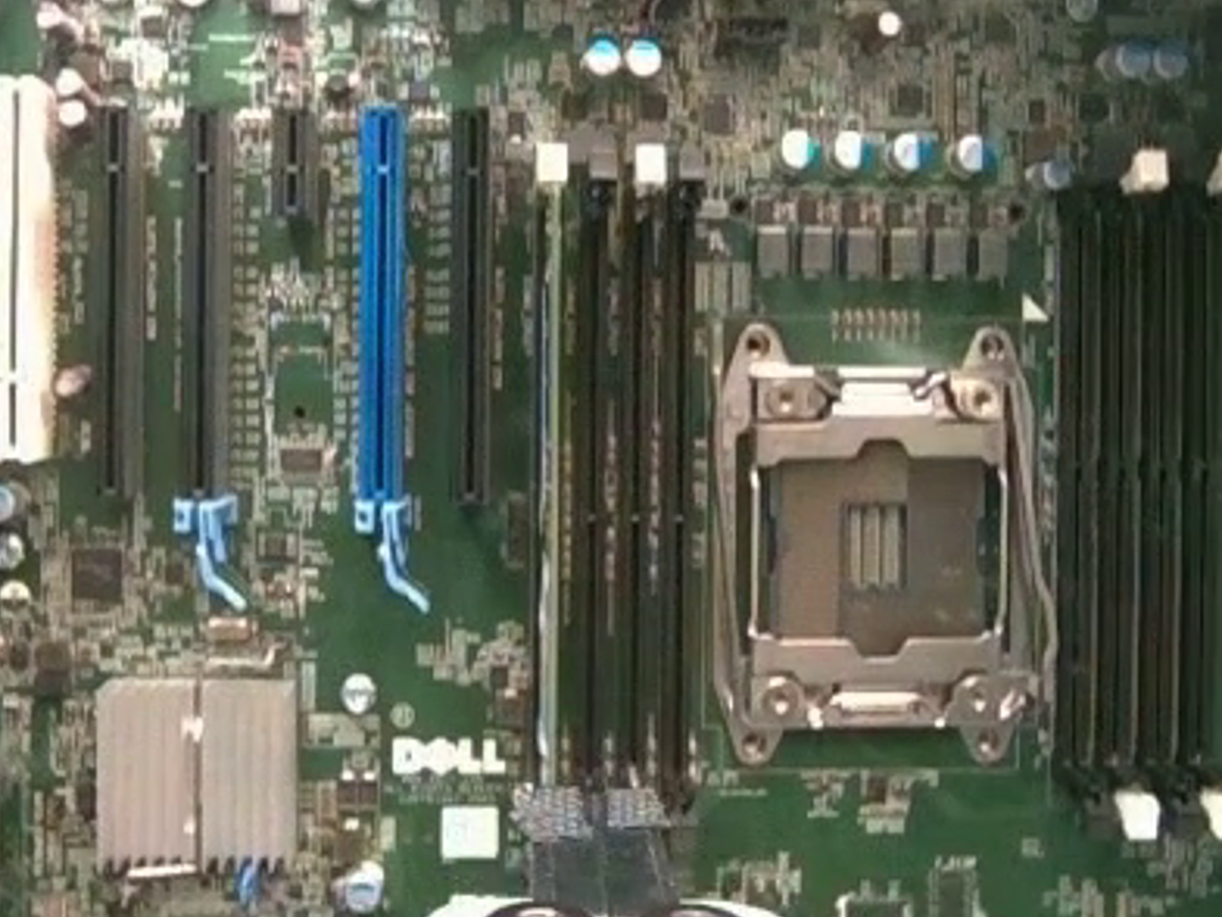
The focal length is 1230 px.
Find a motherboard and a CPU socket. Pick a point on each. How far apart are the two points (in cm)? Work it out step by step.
Motherboard: at (543, 388), depth ~ 28.7 cm
CPU socket: at (868, 603), depth ~ 28.9 cm
Gap across the image ~ 9.2 cm
Depth gap = 28.9 - 28.7 = 0.2 cm
Total distance = sqrt(gap across the image**2 + depth gap**2) = sqrt(9.2**2 + 0.2**2) = 9.2 cm
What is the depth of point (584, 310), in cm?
28.9
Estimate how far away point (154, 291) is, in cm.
28.9
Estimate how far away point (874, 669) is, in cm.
28.6
